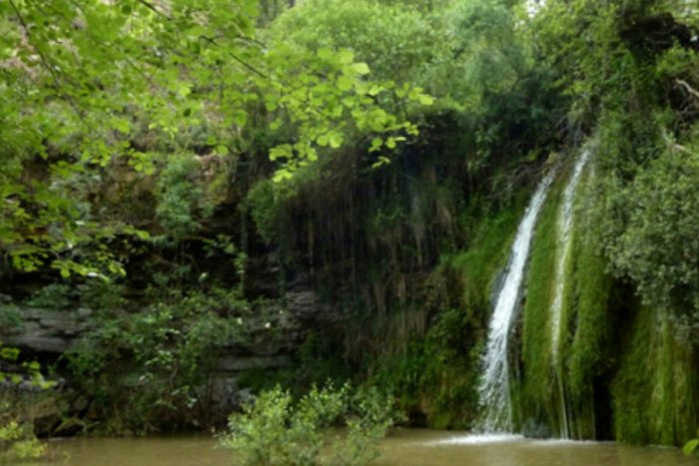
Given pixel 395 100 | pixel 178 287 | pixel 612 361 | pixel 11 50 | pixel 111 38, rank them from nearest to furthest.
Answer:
pixel 111 38
pixel 11 50
pixel 612 361
pixel 395 100
pixel 178 287

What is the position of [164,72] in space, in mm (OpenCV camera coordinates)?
(-964, -837, 3611)

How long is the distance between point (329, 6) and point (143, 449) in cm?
1047

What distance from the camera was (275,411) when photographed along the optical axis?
9.20 meters

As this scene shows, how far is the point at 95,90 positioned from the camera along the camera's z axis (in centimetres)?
405

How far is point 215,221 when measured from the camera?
19.1m

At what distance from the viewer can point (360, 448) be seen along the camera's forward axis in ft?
29.9

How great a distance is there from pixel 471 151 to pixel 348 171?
3015mm

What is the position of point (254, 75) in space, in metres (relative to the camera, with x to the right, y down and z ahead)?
(-0.51, -0.84, 3.71)

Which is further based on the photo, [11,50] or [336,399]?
[336,399]

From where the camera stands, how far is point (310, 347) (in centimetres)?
1773

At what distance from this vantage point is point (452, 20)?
1569 centimetres

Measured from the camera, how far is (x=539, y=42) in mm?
13406

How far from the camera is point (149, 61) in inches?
139

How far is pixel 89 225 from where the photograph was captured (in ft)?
14.4

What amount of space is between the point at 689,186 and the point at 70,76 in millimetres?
7097

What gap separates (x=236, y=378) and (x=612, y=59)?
450 inches

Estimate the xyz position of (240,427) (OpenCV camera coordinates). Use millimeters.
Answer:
(-1450, 2582, 9203)

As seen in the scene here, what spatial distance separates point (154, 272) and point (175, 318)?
1703mm

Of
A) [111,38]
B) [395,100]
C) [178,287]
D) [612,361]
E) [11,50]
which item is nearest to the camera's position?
[111,38]

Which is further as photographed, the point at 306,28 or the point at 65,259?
the point at 306,28

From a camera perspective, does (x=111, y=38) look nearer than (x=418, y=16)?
Yes

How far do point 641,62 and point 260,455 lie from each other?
8.57 m
